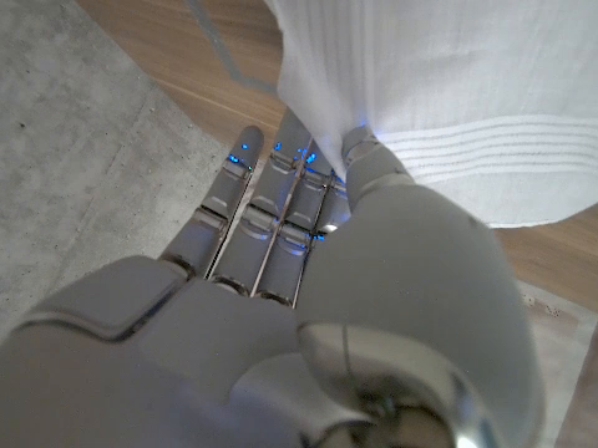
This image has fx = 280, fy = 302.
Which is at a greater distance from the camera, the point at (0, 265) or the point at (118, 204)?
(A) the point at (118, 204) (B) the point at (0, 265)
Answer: A
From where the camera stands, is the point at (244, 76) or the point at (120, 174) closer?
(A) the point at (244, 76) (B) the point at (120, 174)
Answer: A
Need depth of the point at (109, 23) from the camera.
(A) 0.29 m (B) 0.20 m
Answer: A
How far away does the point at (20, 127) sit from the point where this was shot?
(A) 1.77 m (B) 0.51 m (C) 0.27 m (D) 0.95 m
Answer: C
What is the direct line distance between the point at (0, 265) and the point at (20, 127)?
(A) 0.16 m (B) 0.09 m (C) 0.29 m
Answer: A
